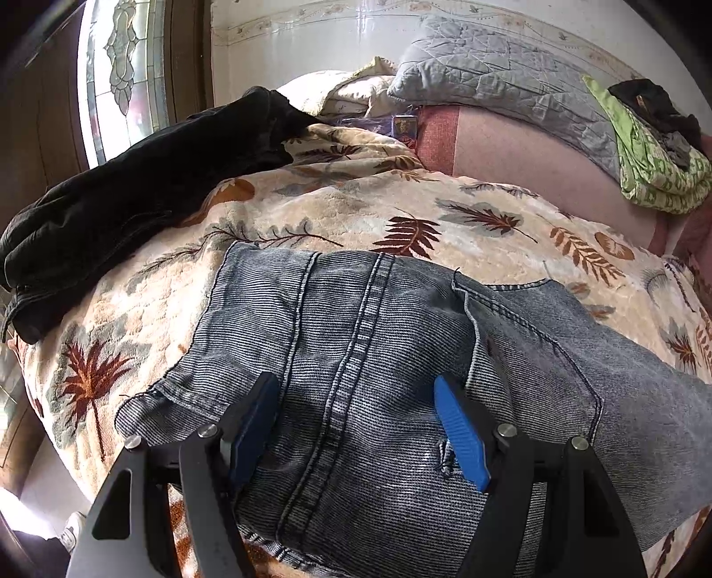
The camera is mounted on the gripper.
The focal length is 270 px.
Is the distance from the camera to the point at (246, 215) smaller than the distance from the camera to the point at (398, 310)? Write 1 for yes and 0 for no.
0
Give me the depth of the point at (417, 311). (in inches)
4.9 inches
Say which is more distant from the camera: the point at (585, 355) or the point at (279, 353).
the point at (585, 355)
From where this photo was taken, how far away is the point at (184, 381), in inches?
4.4 inches
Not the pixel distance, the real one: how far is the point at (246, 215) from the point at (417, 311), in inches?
10.2 inches
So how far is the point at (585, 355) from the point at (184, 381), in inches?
10.5 inches
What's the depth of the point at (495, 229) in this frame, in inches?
12.7 inches
